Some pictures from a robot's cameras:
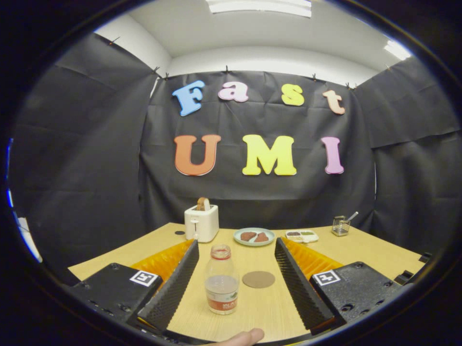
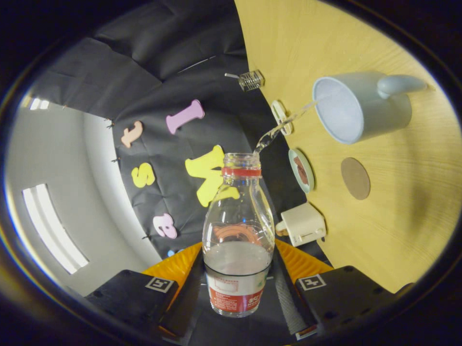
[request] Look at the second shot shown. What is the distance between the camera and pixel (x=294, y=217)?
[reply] That's 576 mm.
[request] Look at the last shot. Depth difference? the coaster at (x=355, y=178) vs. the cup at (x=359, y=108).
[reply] It's 166 mm farther away.
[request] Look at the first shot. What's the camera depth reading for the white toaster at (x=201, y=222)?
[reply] 629 mm or so.
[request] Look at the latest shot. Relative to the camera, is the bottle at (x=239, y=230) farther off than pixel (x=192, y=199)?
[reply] no
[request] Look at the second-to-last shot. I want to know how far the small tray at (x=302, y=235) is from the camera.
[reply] About 648 mm.
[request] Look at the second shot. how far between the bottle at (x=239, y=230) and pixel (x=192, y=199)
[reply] Close to 969 mm.
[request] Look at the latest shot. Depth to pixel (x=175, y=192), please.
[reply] Maybe 1054 mm.
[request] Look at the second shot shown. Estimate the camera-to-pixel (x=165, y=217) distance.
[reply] About 1124 mm.
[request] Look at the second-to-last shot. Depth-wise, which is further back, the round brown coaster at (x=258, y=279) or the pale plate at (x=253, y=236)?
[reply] The more distant is the pale plate.
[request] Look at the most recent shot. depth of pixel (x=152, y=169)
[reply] Roughly 1090 mm.
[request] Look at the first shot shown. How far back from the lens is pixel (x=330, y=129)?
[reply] I'd estimate 963 mm.
